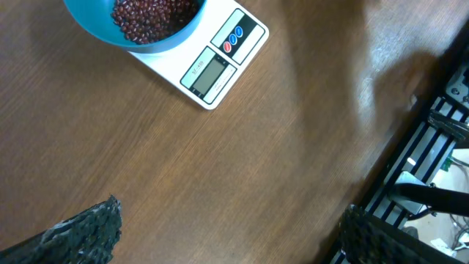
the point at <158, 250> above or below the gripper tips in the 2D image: Below.
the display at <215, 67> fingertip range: 11.1 inches.
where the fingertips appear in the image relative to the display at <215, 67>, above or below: Below.
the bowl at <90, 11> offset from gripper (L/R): Left by 6.9 inches.
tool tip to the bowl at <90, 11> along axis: 9.8 inches.
